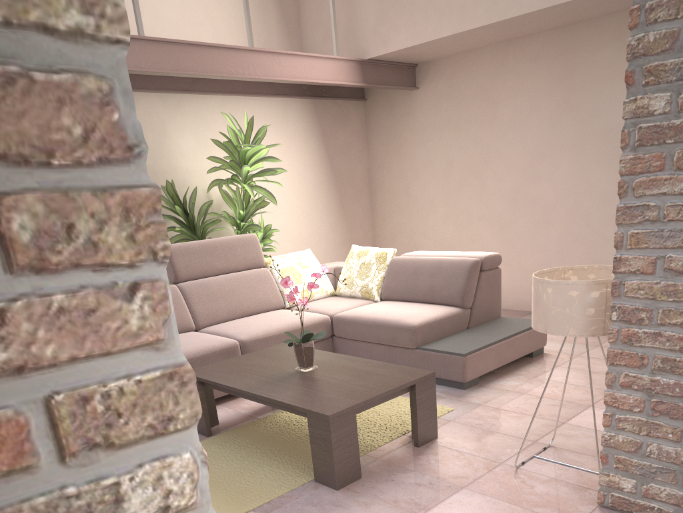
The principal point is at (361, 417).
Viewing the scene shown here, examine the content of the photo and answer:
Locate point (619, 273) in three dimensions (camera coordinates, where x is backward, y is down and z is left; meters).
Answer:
(-2.00, -0.48, -0.85)

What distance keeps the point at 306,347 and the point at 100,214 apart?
8.67ft

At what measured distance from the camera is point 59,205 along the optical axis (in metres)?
0.43

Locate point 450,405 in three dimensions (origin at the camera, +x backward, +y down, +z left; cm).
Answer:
(-349, -8, -51)

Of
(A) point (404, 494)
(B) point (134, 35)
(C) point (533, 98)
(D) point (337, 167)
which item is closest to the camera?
(A) point (404, 494)

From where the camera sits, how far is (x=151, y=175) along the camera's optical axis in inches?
191

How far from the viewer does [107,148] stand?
1.47 ft

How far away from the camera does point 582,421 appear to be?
3.11m

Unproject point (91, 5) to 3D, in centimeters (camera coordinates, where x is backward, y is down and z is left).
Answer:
(-42, -29, 19)

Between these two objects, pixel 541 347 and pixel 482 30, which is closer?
pixel 541 347

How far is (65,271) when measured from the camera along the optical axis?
449mm

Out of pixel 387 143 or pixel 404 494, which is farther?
pixel 387 143

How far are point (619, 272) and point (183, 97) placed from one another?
14.1 feet

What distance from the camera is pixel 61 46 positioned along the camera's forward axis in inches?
16.6

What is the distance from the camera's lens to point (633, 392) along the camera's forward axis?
2.09 metres

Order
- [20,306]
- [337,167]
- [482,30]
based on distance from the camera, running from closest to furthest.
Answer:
[20,306]
[482,30]
[337,167]

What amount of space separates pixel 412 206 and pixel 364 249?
1.72 meters

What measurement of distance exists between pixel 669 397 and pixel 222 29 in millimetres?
5007

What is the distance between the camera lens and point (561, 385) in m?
3.64

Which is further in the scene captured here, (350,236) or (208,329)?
(350,236)

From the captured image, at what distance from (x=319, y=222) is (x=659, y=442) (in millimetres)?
4800

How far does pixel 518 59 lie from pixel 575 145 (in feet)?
2.89

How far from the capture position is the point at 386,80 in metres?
5.49
